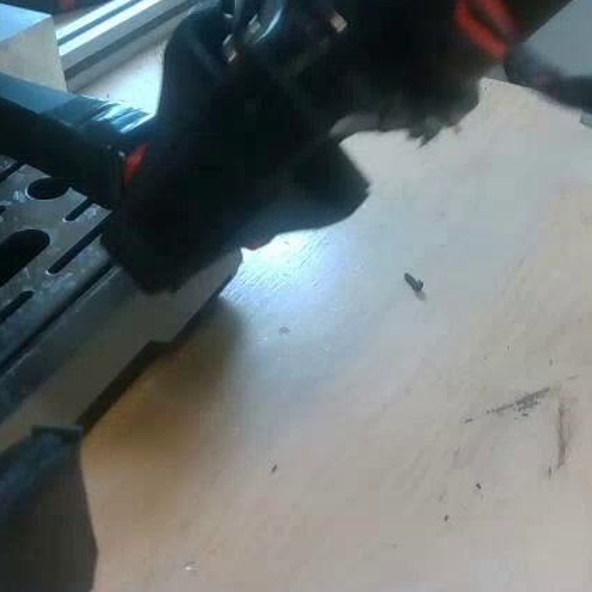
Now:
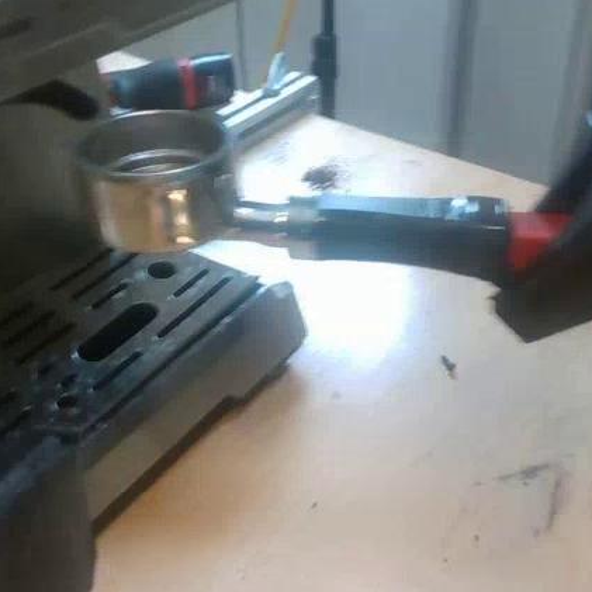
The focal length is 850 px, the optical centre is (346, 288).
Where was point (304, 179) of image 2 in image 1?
hidden
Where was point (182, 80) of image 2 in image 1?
out of view
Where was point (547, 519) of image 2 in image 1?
[558, 455]
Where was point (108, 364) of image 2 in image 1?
out of view
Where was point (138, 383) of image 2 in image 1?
[30, 333]
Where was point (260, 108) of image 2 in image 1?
[152, 3]
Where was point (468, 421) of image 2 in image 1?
[447, 347]
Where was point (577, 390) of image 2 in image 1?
[565, 300]
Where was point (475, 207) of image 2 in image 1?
moved
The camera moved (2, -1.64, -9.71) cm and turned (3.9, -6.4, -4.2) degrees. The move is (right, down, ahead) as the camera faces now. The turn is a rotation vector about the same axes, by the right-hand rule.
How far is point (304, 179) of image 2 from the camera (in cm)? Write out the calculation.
Same point in image 1: hidden, so can't triangulate
Depth by eye: about 73.9 cm
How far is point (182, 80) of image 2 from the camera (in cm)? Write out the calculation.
Same point in image 1: out of view, so can't triangulate
Depth by eye: about 80.4 cm
